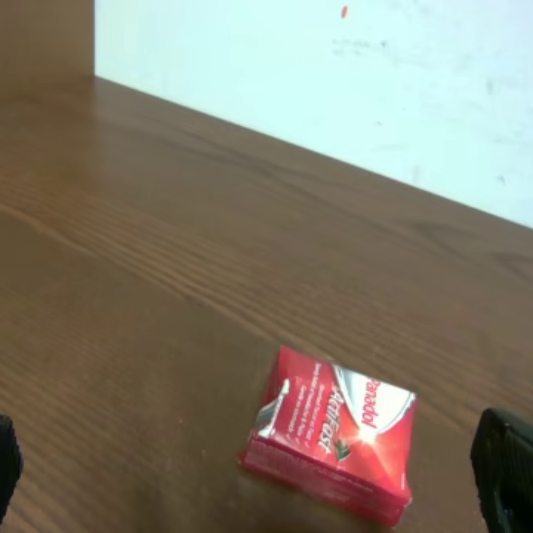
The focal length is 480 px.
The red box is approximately 7.8 centimeters in width.
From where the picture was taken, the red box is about 24.8 centimeters away.
